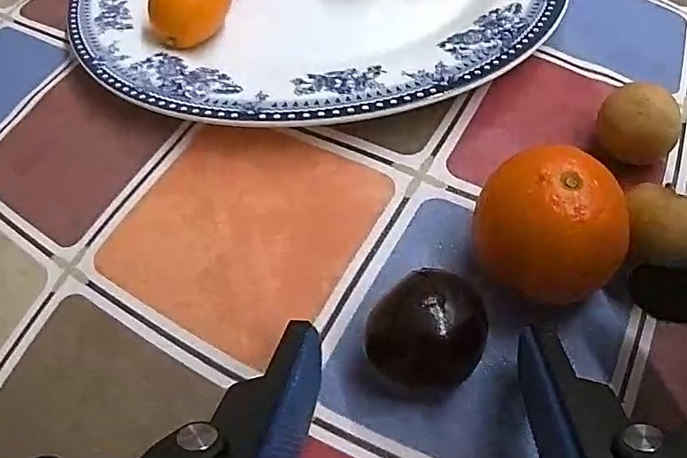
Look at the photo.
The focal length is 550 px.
The true width of the dark purple fruit near (427, 329) is 1.0 inches.
From the lens, the blue-and-white plate near (309, 44) is about 7.4 inches away.
Measured in 3D, the distance from the dark purple fruit near (427, 329) to the blue-and-white plate near (309, 44) is 4.7 inches.
